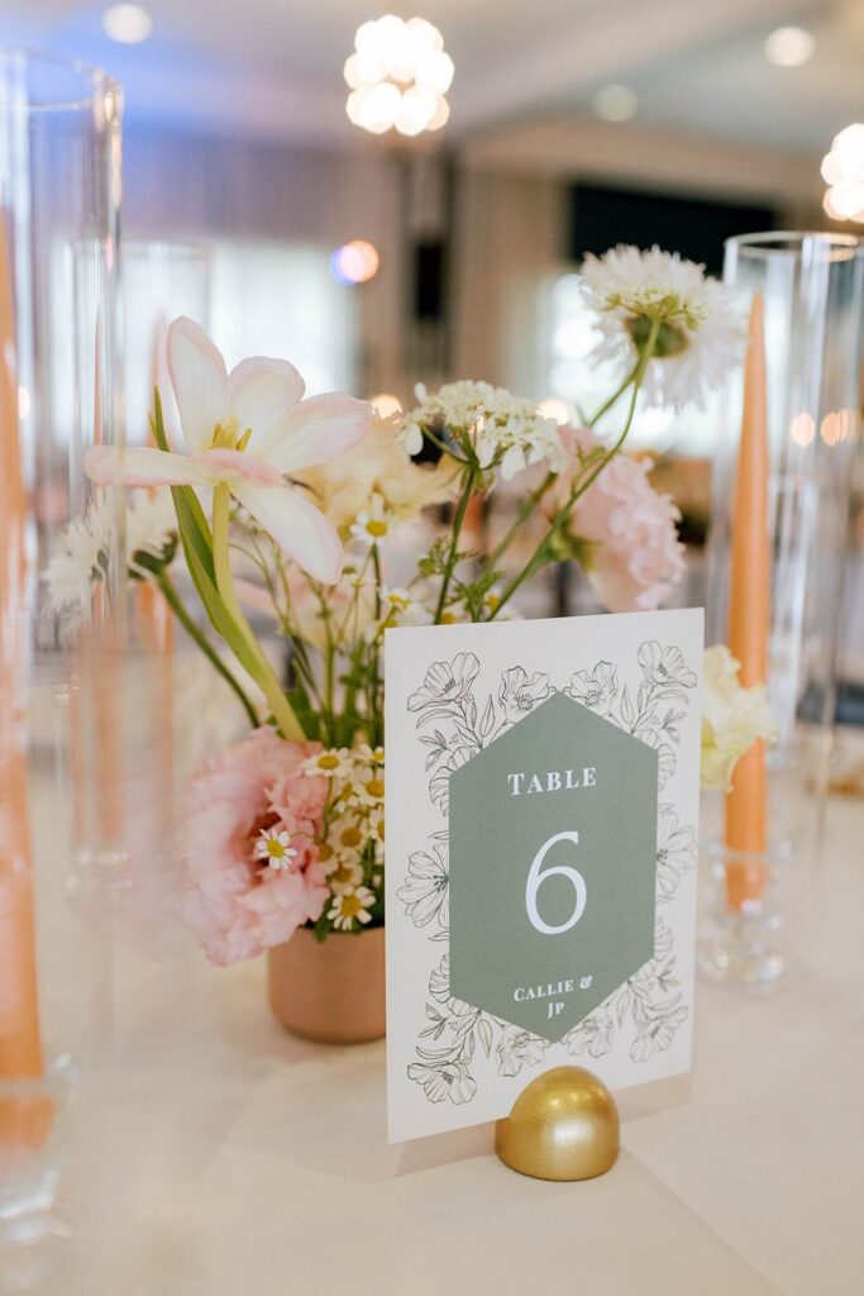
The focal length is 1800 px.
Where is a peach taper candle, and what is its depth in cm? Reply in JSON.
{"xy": [752, 619], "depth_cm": 77.1}
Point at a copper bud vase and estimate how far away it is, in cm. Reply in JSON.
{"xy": [329, 986], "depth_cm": 68.8}
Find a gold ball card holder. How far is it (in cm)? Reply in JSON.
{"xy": [561, 1128], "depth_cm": 61.0}
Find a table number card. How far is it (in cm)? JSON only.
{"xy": [538, 857], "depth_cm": 62.3}
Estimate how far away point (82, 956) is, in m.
0.560
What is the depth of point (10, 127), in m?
0.526
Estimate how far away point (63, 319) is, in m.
0.540
